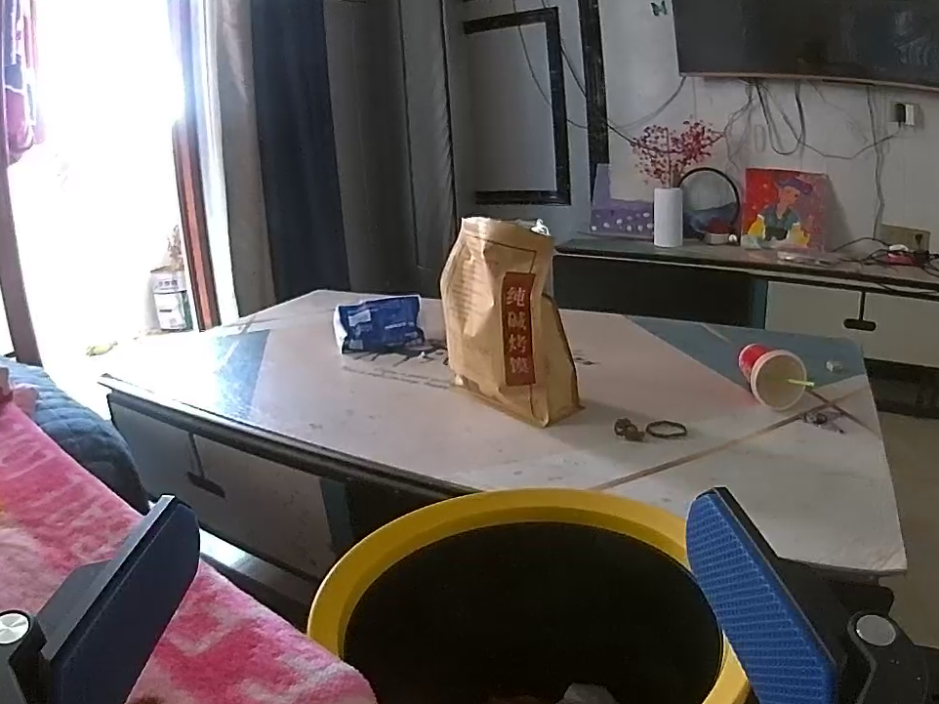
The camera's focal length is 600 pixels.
> right or left: where does the brown paper bag at (510,336) have to go to get to the TV cabinet at (924,316)?
Right
> the move from the red paper cup at (773,372) to the blue packet at (380,323) in camera left/right, up/down, forward/back? In cm, please. Round it.
55 centimetres to the left, 7 centimetres up, 39 centimetres forward
> Answer farther or closer: relative to the camera, which way must the blue packet move to reach the brown paper bag at (510,336)?
Closer
> With the camera as the reference point, is the TV cabinet at (924,316) closer or farther than the brown paper bag at (510,336)?
Farther
